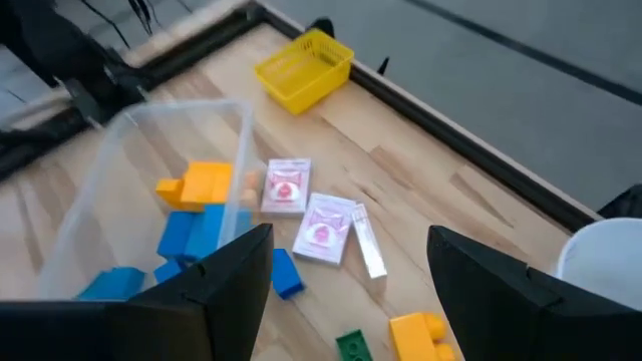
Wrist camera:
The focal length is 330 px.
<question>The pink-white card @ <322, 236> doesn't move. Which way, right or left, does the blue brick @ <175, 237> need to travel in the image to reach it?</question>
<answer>right</answer>
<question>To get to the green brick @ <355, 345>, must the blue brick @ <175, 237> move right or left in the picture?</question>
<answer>right</answer>
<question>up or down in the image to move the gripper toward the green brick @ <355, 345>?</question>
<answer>down</answer>
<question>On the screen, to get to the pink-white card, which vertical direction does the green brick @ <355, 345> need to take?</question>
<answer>up</answer>
